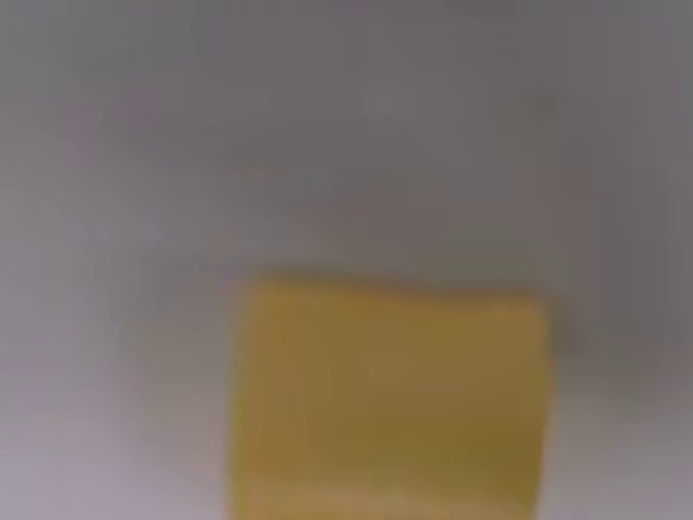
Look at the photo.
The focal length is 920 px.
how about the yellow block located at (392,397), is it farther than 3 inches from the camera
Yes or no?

Yes

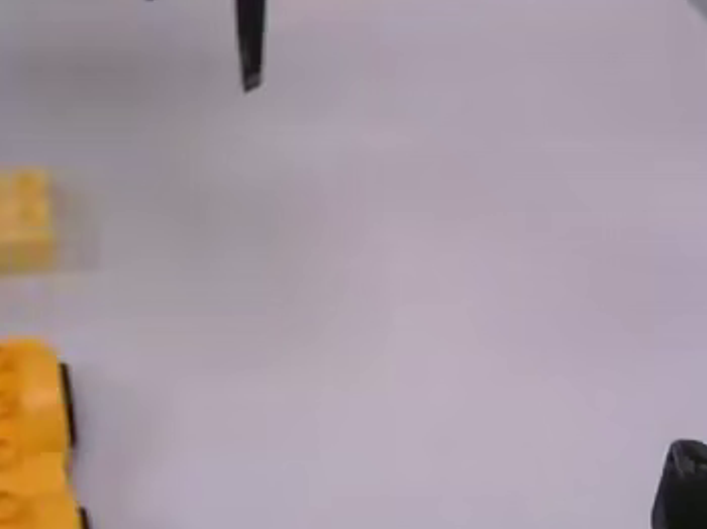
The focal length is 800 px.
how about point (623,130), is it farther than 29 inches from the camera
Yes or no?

No

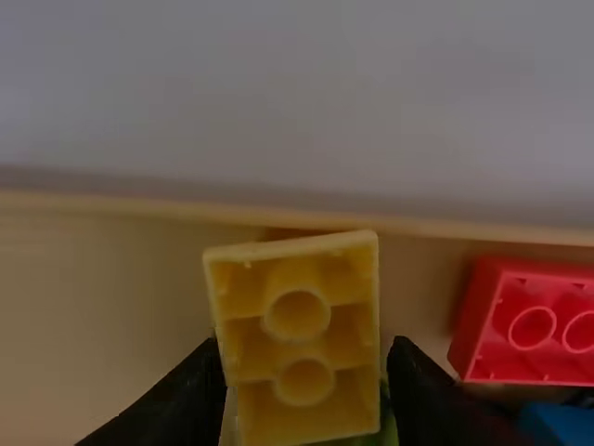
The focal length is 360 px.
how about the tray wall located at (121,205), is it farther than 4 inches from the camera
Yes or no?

No

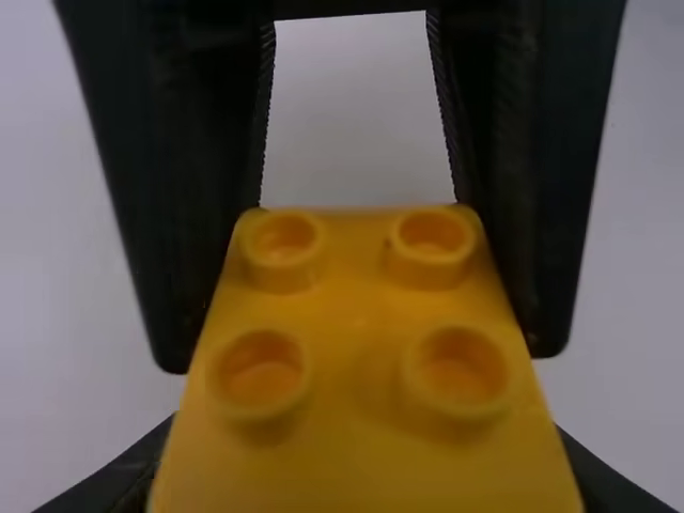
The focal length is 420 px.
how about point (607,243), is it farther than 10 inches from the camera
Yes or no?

No

